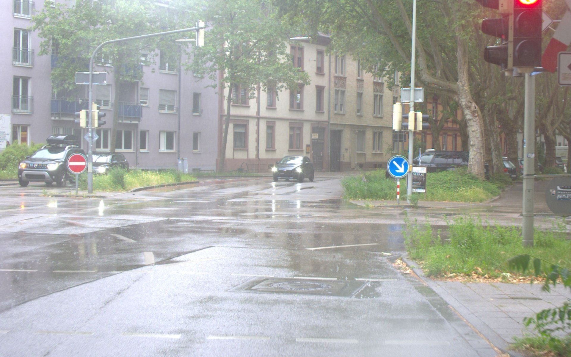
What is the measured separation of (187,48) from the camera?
71485mm

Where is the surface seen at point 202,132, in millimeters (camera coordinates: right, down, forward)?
(-5796, -2996, 73323)

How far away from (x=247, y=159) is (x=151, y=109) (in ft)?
39.0

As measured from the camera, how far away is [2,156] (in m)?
52.4

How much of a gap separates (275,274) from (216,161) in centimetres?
6254

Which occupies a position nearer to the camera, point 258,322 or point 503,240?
point 258,322

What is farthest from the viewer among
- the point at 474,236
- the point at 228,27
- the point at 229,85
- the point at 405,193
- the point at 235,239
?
the point at 229,85

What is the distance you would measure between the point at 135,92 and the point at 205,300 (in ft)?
194

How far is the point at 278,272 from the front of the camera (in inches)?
487

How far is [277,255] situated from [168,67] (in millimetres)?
56674

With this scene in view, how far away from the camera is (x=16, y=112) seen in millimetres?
58231

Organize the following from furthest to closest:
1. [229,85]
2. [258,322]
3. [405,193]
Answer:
[229,85] > [405,193] > [258,322]

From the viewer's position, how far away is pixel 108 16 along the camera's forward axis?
55.4 meters

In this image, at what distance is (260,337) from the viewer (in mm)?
8247

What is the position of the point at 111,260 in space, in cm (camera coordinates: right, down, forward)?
(-556, 273, 3284)

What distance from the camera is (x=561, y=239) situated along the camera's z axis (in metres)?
14.1

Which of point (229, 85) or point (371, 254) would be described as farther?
point (229, 85)

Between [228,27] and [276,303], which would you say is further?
[228,27]

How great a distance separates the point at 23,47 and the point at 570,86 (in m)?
52.5

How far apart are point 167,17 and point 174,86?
11963 mm

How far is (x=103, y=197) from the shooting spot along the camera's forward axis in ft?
105

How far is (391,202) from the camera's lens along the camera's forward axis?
99.6ft

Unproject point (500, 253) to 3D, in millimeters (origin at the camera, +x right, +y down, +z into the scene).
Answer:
(2689, 966, 12627)
